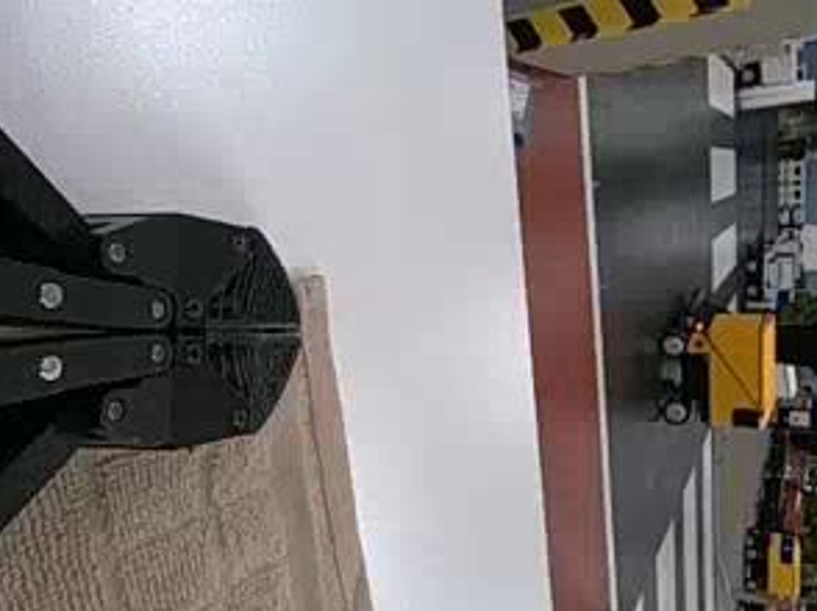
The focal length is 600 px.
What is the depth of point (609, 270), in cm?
325.5
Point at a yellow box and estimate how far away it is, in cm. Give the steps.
Pixel: (743, 370)
Edges: (733, 315), (733, 423)
Span in pixels = 423 - 315 = 108 px
Physical span ≈ 73.8 cm
Depth = focal length * physical span / span in pixels = 600 * 73.8 / 108 = 410.0 cm
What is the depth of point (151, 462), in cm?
17.2
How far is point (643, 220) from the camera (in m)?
3.85
